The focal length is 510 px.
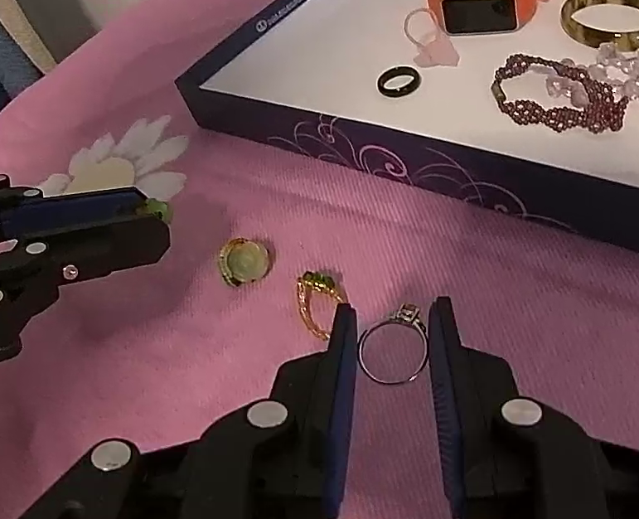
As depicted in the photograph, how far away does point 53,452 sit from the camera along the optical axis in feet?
0.592

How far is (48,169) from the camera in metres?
0.329

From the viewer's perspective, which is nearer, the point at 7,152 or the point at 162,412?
the point at 162,412

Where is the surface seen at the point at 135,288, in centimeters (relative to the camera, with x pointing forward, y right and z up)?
(22.3, -8.4, -1.5)

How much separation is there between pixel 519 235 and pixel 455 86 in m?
0.099

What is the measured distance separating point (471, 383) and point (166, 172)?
0.738ft

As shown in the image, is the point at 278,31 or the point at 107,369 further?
the point at 278,31

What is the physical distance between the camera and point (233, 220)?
0.747 ft

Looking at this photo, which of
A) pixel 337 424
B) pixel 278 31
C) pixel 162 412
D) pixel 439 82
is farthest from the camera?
pixel 278 31

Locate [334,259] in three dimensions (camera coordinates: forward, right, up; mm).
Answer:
(195, 6, 0)

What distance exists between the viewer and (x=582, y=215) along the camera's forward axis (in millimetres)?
153

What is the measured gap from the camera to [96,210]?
0.185m

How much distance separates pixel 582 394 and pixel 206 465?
0.364 feet

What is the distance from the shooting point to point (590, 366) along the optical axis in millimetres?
135

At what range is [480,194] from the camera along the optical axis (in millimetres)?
179

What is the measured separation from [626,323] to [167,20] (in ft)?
1.507

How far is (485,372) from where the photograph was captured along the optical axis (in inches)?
3.70

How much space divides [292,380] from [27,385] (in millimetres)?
179

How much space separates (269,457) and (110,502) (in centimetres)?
2.6

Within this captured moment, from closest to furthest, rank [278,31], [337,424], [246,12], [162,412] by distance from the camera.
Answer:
[337,424] → [162,412] → [278,31] → [246,12]

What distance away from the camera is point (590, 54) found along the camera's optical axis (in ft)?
0.704

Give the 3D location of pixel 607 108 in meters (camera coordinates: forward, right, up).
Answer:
(0.181, 0.120, 0.061)

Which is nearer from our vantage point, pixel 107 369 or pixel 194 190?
pixel 107 369
